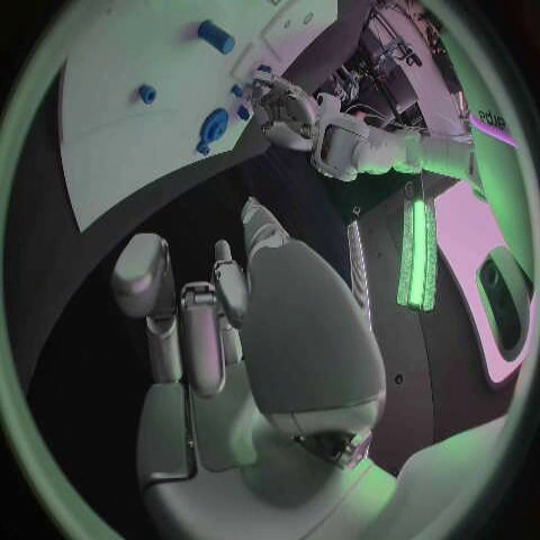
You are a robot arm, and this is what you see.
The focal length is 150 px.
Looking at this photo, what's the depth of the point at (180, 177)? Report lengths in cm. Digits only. 28.6
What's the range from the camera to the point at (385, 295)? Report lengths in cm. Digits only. 135.6
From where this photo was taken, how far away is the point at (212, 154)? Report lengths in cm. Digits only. 31.4
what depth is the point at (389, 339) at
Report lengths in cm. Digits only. 110.9
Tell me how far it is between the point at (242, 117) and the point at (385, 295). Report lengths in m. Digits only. 1.811
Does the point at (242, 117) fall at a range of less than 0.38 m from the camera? yes
